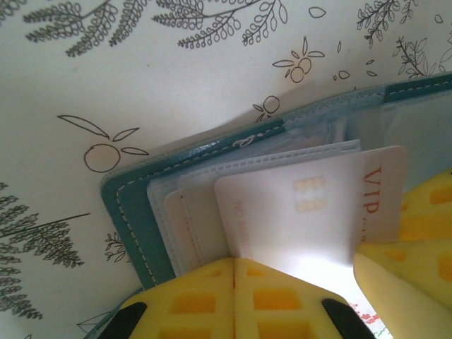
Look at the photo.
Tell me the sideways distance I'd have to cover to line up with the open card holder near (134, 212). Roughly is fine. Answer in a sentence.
With respect to the gripper tips, the lateral displacement of the open card holder near (134, 212) is 3 centimetres to the left.
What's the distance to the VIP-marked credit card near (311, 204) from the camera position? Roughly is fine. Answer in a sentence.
The VIP-marked credit card near (311, 204) appears at a camera distance of 8 centimetres.
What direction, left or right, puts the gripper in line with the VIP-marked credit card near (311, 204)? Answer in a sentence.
To bring the tool in line with the VIP-marked credit card near (311, 204), nudge it right.
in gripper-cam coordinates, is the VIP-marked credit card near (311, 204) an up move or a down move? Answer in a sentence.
In the camera picture, the jaws need to travel toward the VIP-marked credit card near (311, 204) by going up.
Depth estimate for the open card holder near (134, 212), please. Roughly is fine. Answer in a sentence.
The z-distance from the camera to the open card holder near (134, 212) is 8 centimetres.
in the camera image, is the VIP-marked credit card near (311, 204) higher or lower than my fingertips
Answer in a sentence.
In the camera image, the VIP-marked credit card near (311, 204) appears higher than the fingertips.
